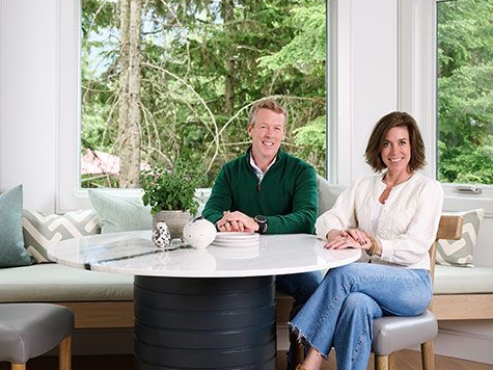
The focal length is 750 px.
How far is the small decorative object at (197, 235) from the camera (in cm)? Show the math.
Edge pixels: (182, 233), (217, 233)
Actual size ~ 13.6 cm
Apparent size = 217 - 182 = 35 px
Depth = focal length * actual size / apparent size = 750 * 13.6 / 35 = 291.4 cm
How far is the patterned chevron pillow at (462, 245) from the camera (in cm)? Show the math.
Edge pixels: (464, 211), (453, 265)
Actual size ~ 31.2 cm
Apparent size = sqrt((464 - 453)**2 + (265 - 211)**2) = 55 px
Depth = focal length * actual size / apparent size = 750 * 31.2 / 55 = 425.5 cm
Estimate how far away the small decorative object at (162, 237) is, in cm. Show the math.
Edge pixels: (161, 221), (161, 250)
Actual size ~ 11.3 cm
Apparent size = 250 - 221 = 29 px
Depth = focal length * actual size / apparent size = 750 * 11.3 / 29 = 292.2 cm
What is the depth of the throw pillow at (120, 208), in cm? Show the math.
Edge pixels: (93, 209), (150, 209)
Actual size ~ 31.7 cm
Apparent size = 150 - 93 = 57 px
Depth = focal length * actual size / apparent size = 750 * 31.7 / 57 = 417.1 cm
